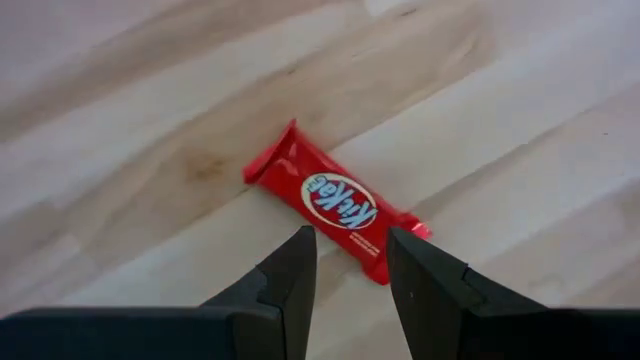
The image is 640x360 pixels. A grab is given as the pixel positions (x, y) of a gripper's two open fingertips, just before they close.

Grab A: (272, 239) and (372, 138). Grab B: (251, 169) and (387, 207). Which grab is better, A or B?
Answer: A

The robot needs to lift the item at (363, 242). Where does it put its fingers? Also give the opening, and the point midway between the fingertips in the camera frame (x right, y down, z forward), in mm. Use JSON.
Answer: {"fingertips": [[305, 245], [375, 160]], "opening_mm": 53, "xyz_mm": [8, 10, 155]}

